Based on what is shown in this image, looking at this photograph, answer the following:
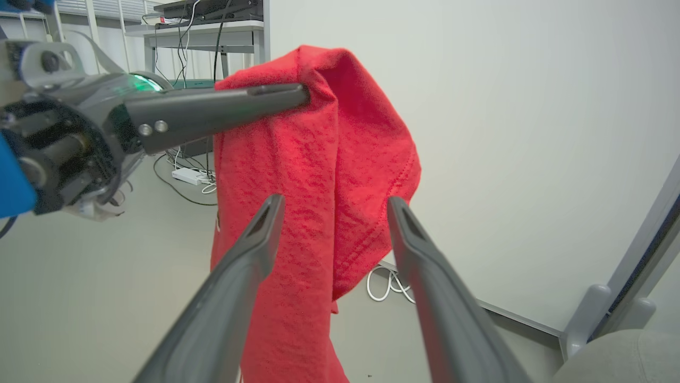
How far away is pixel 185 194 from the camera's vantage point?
1.333 m

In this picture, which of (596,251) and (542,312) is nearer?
(596,251)

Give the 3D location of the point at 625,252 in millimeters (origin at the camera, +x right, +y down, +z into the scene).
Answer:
(595, 128, 503)

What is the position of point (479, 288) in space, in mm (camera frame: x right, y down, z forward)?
(386, 264, 695)

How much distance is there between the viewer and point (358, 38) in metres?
0.646

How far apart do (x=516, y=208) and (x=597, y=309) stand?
11.69 inches

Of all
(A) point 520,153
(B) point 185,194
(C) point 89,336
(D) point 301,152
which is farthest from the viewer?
(B) point 185,194

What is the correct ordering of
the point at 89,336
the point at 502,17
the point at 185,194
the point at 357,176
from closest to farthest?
the point at 357,176
the point at 502,17
the point at 89,336
the point at 185,194

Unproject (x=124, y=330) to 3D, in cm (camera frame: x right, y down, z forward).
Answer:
(-54.3, 35.7, 63.8)

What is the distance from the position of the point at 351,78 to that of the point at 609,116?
595mm

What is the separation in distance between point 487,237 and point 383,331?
1.199ft

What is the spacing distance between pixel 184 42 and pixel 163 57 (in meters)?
0.626

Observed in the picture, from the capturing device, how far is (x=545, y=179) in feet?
1.766

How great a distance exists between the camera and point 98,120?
0.290ft

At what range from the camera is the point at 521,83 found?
1.663 ft

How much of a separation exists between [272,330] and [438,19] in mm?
649

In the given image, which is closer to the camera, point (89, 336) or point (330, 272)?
point (330, 272)

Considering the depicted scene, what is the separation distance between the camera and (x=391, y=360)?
62.0 cm

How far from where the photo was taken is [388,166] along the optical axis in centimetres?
15.2

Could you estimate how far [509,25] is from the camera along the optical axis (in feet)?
1.593

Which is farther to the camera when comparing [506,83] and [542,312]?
[542,312]

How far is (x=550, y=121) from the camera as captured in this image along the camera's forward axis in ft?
1.650

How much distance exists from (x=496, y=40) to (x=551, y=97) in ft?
0.512
